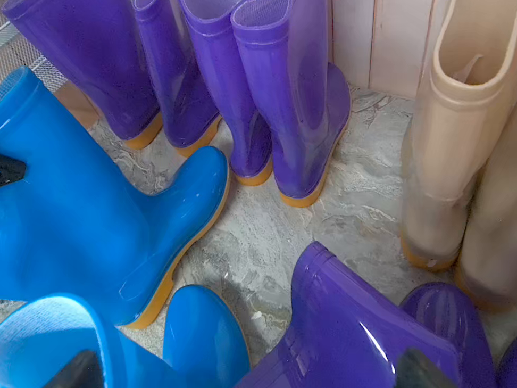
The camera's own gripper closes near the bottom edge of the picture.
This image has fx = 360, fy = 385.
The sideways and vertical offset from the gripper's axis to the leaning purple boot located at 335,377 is 2.3 inches to the right and 5.8 inches down.
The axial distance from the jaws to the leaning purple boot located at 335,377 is 4.0 inches.
